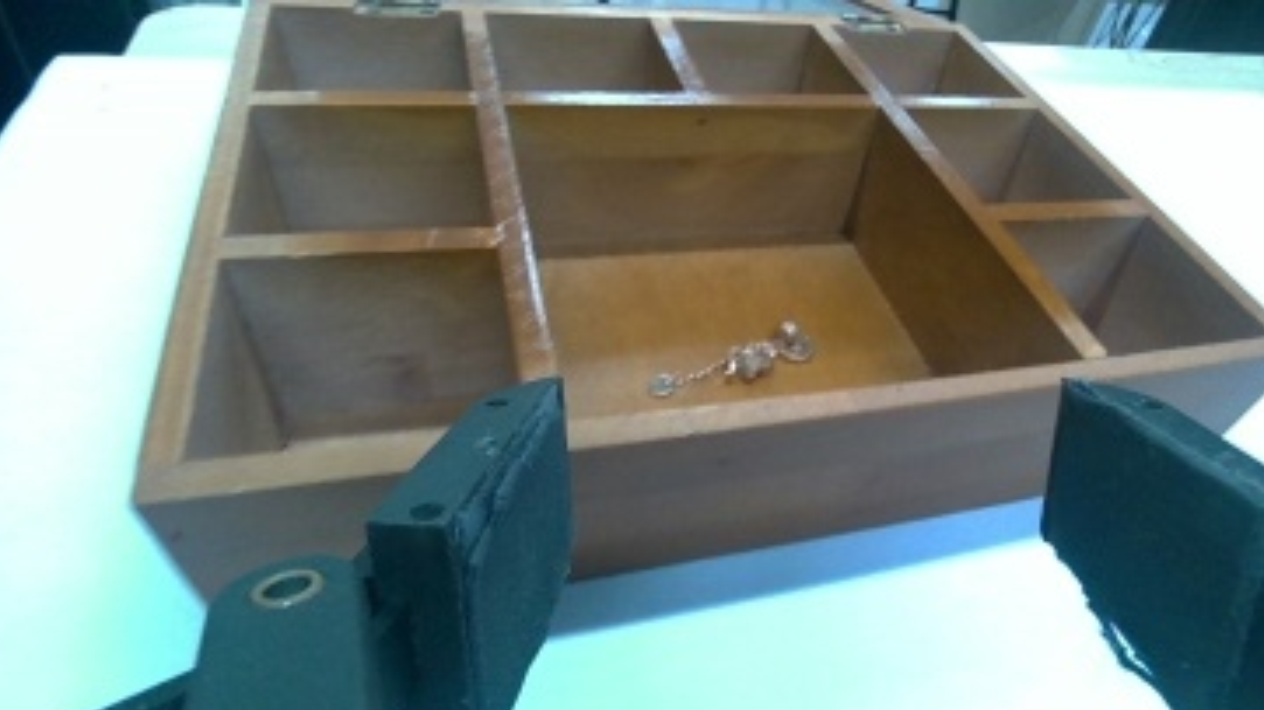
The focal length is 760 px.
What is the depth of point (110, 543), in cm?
16.6
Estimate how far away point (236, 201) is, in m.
0.171
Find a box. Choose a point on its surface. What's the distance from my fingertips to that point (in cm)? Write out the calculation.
Where the fingertips would meet: pixel (799, 433), depth ≈ 11.2 cm
Box: pixel (744, 463), depth ≈ 15.8 cm
Ahead = object depth - fingertip depth = 15.8 - 11.2 = 4.6 cm
Right of the fingertips ≈ -0.7 cm
Down from the fingertips ≈ 0.7 cm
Distance = √(ahead² + right² + down²) = √(4.6² + (-0.7)² + 0.7²) = 4.7 cm
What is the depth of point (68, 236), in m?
0.229
